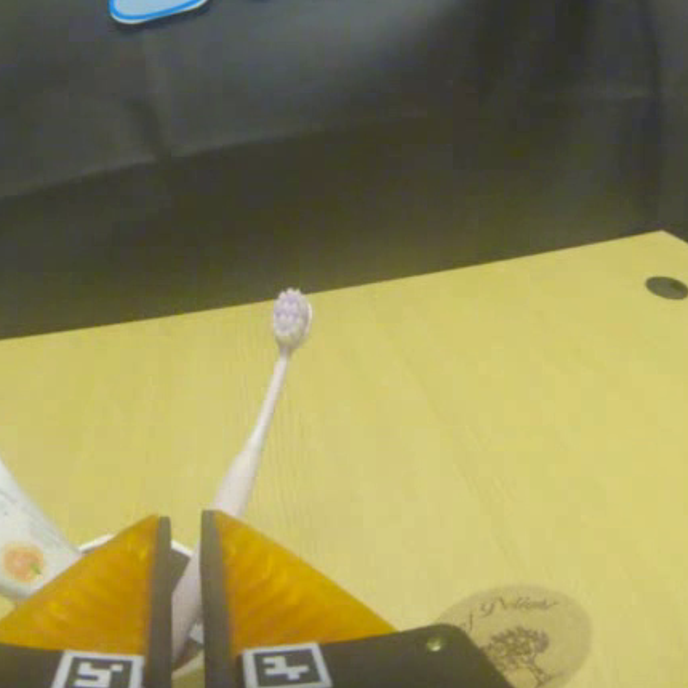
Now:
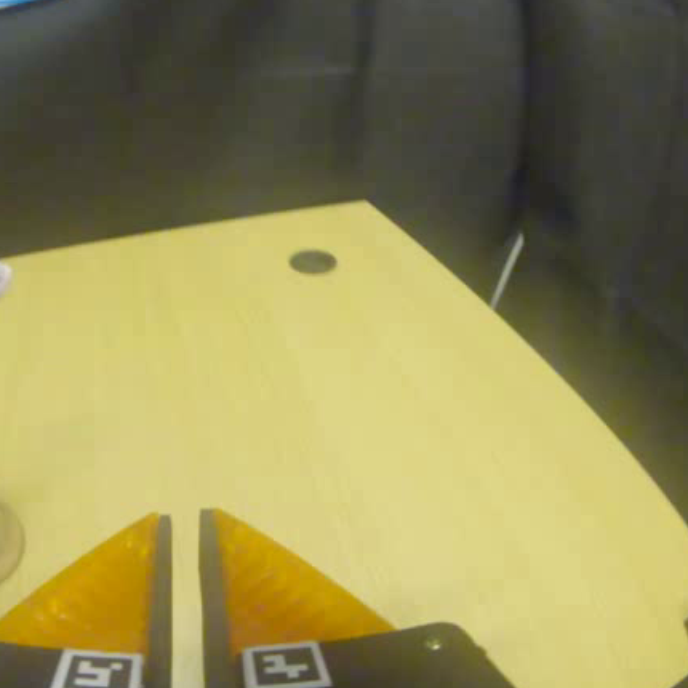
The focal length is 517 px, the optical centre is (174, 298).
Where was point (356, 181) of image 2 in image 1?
[657, 209]
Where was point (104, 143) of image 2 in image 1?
[454, 153]
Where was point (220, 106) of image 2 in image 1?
[558, 122]
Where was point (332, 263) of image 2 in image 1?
[683, 288]
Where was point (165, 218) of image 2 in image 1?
[507, 245]
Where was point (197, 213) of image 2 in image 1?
[537, 240]
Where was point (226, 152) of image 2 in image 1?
[564, 173]
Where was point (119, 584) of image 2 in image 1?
on the gripper
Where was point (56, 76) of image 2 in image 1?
[404, 70]
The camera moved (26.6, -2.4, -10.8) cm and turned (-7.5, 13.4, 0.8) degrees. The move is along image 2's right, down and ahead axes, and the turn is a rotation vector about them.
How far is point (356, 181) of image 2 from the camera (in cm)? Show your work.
Match in image 1: (657, 209)
Lens distortion: too large to triangulate
Depth by eye ≈ 65.9 cm
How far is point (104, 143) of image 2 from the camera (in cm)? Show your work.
Match in image 1: (454, 153)
Lens distortion: too large to triangulate
Depth by eye ≈ 61.1 cm
